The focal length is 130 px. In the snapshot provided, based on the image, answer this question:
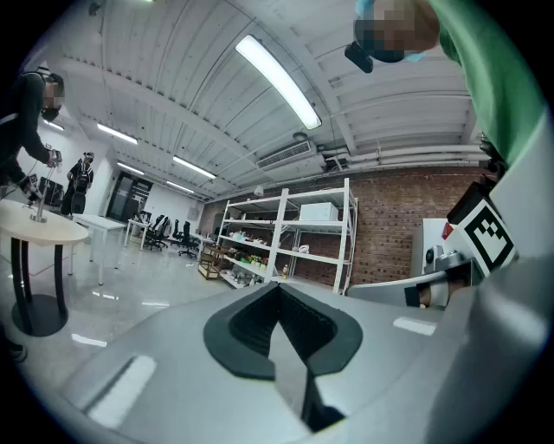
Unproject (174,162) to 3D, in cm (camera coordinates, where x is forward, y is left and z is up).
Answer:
(332.1, 318.2, 177.6)

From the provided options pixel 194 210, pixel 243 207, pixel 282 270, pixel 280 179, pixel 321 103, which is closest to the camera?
pixel 321 103

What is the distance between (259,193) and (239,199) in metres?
1.99

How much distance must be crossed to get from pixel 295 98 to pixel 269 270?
216.3cm

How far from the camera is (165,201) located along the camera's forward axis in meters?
4.86

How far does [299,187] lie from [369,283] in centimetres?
220.4

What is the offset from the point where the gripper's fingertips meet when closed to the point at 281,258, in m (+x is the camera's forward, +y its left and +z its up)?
(2.387, -0.120, -0.736)

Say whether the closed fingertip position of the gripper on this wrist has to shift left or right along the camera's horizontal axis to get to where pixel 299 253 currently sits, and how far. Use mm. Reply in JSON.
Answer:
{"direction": "right", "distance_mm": 306}

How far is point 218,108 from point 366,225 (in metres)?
2.97

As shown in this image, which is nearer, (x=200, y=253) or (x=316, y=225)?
(x=316, y=225)

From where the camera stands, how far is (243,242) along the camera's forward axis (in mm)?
2431

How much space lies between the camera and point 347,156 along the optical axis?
1.76 meters

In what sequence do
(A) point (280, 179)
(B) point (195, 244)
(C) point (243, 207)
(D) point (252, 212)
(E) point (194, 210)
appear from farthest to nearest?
(E) point (194, 210) > (B) point (195, 244) > (D) point (252, 212) > (C) point (243, 207) > (A) point (280, 179)

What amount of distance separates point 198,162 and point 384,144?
447.9cm

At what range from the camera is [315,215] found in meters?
1.66

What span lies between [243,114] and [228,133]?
1.945 feet

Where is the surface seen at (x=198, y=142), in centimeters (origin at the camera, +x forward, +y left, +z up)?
(250.7, 177.0, 176.2)

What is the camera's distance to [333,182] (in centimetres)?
230.1

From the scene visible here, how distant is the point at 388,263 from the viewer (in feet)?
4.60

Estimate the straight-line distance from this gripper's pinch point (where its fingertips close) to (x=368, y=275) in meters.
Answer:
2.07

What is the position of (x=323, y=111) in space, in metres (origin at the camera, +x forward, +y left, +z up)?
(1.431, -0.661, 1.477)

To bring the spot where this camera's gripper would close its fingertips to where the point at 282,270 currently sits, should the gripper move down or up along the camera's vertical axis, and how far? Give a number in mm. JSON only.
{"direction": "down", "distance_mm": 941}

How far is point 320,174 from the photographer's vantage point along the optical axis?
91.75 inches

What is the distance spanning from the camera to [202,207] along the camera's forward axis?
6097mm

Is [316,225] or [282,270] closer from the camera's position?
[316,225]

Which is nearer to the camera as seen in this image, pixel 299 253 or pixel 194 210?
pixel 299 253

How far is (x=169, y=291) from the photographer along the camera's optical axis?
1.48 m
